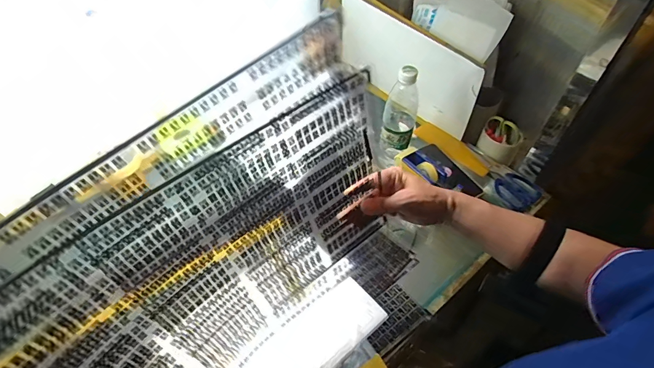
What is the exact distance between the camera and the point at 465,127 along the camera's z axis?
0.870m

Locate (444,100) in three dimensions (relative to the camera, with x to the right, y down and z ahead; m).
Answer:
(0.265, -0.188, 0.846)

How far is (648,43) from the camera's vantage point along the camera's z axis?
601 mm

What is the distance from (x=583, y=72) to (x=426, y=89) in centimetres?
50.6

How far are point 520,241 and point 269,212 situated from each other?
0.304m

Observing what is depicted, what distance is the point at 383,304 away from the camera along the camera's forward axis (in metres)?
0.616

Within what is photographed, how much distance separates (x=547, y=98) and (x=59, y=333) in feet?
2.935

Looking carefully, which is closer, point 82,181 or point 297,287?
point 82,181

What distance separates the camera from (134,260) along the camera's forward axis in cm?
29.7

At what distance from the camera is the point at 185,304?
1.179ft

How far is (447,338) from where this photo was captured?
1.318 meters

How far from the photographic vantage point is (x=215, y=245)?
1.143ft

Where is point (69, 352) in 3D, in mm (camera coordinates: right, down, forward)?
(-197, 129, 287)

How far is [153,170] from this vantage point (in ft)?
0.886

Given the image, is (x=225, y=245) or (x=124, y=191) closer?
(x=124, y=191)

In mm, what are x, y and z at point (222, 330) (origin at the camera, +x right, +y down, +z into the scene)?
(-116, 163, 417)

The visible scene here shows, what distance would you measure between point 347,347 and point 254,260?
0.878ft

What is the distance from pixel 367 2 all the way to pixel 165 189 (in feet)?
2.518

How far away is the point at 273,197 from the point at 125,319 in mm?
162

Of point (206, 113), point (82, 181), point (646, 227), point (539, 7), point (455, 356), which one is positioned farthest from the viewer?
point (455, 356)

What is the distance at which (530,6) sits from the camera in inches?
28.35

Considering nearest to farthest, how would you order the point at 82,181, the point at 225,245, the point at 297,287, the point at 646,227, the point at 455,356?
1. the point at 82,181
2. the point at 225,245
3. the point at 297,287
4. the point at 646,227
5. the point at 455,356

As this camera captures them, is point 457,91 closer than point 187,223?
No
